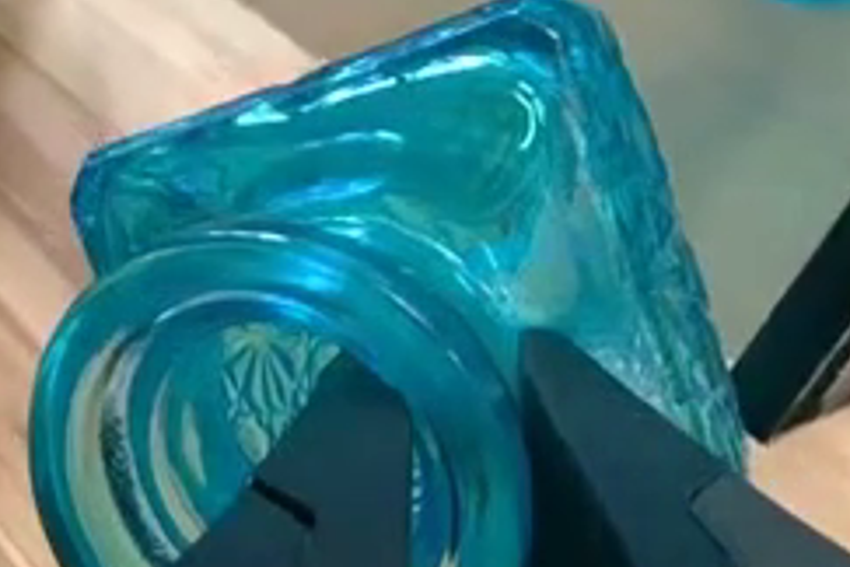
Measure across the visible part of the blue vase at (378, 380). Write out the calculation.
True size ≈ 7.4 cm
Opposite edges: (41, 506), (694, 263)
Apparent size = √((694 - 41)² + (506 - 263)²) = 697 px
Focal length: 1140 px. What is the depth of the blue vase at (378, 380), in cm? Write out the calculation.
Distance = focal length · true size / apparent size = 1140 · 7.4 / 697 = 12.1 cm
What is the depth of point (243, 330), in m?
0.10
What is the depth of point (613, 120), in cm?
12.1
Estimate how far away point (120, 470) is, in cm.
10.7
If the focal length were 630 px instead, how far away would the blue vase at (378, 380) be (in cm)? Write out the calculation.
Distance = focal length · true size / apparent size = 630 · 7.4 / 697 = 6.7 cm
